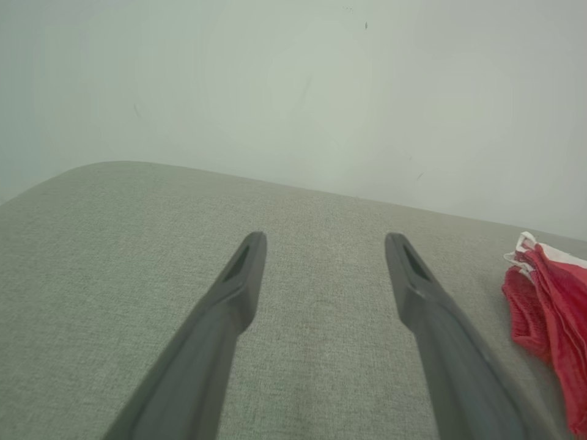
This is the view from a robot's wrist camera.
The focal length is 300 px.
Checking: how far is the point at (469, 59) from my camera right now?
=> around 51.5cm
Find the real distance, not the image one, between the point at (88, 268) and the point at (236, 240).
=> around 12.6cm
For the point at (179, 24) and the point at (236, 240), which is farther from the camera?
=> the point at (179, 24)
distance from camera to the point at (172, 154)?
=> around 64.3cm
What's the depth to the point at (250, 122)?
=> around 60.1cm
